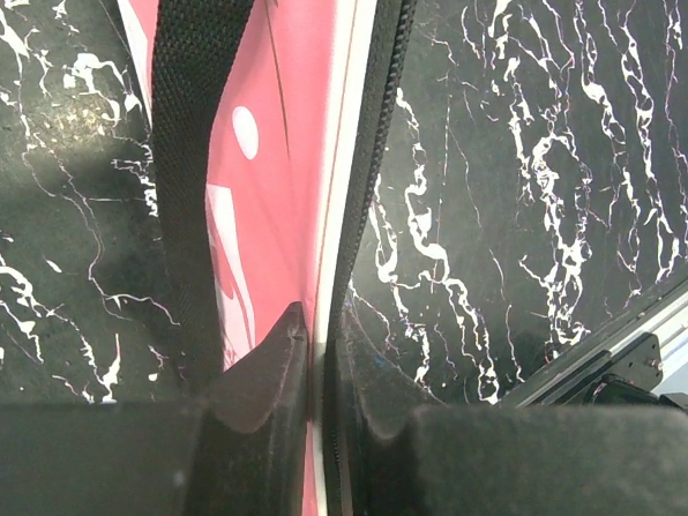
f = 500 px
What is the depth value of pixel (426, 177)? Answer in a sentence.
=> Pixel (426, 177) lies at roughly 0.399 metres from the camera.
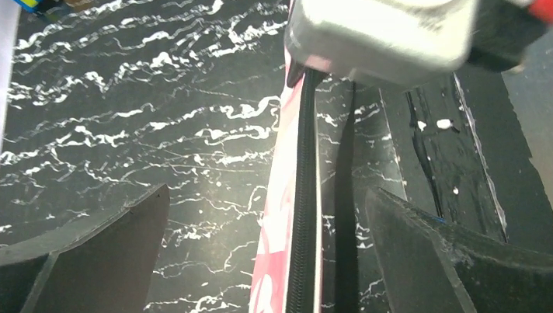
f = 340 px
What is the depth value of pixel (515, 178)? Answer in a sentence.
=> Pixel (515, 178) lies at roughly 0.415 metres from the camera.
